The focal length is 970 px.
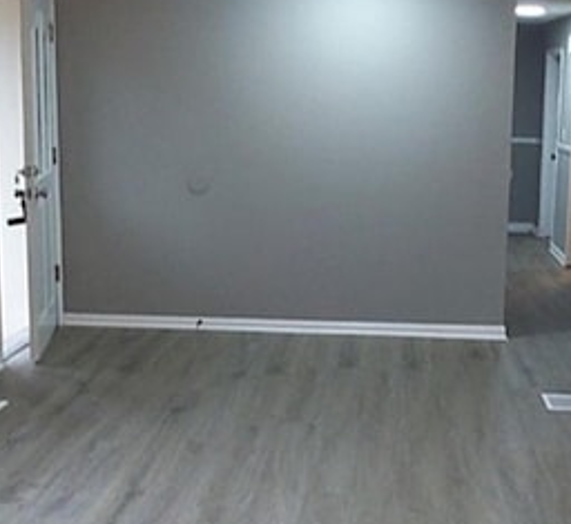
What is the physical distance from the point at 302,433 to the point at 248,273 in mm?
2008

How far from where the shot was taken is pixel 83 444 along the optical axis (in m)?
4.24

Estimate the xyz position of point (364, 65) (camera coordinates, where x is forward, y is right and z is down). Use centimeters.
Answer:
(600, 49, -121)

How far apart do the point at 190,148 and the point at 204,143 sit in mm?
90

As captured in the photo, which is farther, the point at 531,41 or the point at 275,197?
the point at 531,41

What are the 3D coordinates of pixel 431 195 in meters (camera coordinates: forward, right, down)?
(6.09, 0.92, -0.42)

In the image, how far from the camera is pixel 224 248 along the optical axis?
20.5ft

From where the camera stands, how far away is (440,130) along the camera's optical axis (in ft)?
19.7

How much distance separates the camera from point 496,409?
4766 millimetres

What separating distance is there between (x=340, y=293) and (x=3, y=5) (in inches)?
108

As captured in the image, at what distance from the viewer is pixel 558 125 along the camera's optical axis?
387 inches

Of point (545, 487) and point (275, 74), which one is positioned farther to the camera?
point (275, 74)

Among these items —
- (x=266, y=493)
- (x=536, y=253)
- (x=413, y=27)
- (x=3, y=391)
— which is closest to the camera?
(x=266, y=493)

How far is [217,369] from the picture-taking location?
5449 millimetres

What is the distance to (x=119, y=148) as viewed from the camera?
6184mm

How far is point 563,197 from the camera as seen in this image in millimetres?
9284

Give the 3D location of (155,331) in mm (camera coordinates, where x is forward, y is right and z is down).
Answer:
(6233, -828, 442)

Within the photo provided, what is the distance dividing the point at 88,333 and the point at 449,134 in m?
2.58

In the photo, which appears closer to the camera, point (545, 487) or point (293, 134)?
point (545, 487)

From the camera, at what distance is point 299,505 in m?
3.62

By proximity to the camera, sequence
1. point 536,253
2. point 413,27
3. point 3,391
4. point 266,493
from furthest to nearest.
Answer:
point 536,253 > point 413,27 > point 3,391 > point 266,493

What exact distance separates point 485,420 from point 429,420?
0.88 feet

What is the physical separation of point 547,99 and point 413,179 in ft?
17.5
